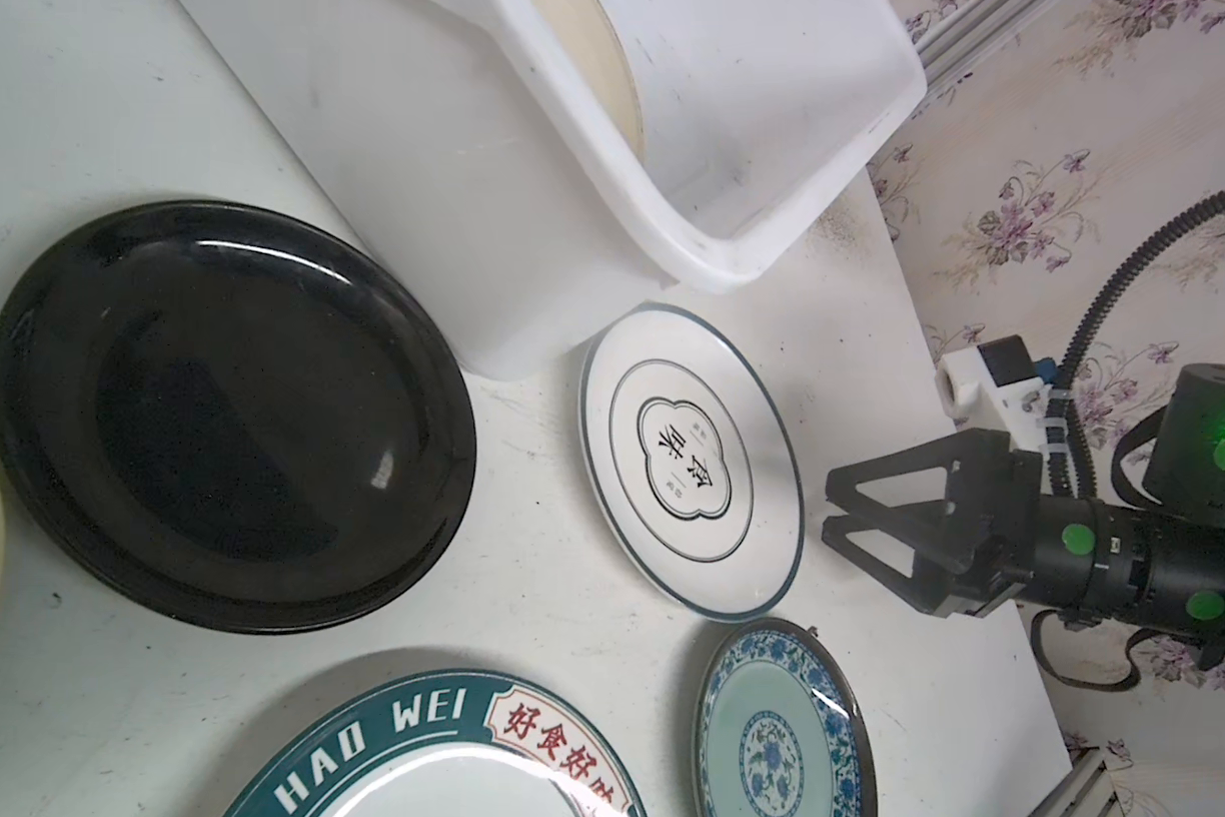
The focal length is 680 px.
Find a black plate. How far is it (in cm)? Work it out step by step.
Location: (228, 395)
Endpoints: (138, 602), (323, 232)
Span in the image = √((323 - 138)² + (602 - 232)²) = 414 px
Actual span ≈ 14.4 cm
Distance = focal length × actual span / span in the image = 680 × 14.4 / 414 = 23.7 cm
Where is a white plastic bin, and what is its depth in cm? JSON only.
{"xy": [381, 32], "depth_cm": 22.3}
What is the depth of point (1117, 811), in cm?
69.2
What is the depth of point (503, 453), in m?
0.32
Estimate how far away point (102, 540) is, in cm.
19.3
